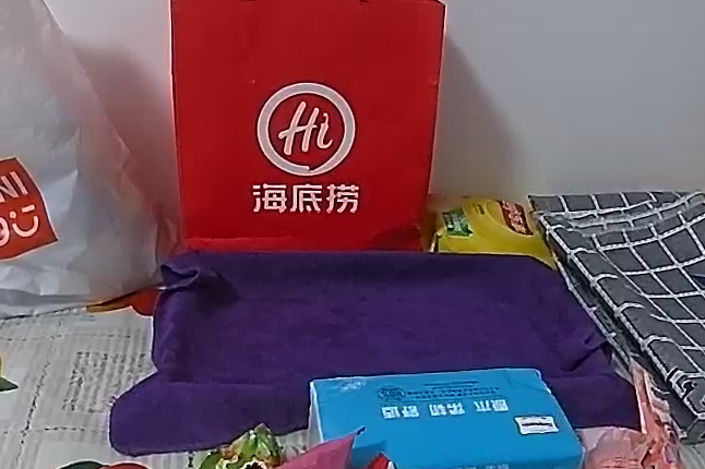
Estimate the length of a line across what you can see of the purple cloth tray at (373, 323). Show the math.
Actual size ≈ 34.9 cm
Opposite edges: (150, 355), (598, 329)
Apparent size = √((598 − 150)² + (355 − 329)²) = 449 px
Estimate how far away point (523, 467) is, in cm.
37.1
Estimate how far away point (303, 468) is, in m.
0.316
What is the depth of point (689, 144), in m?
0.739
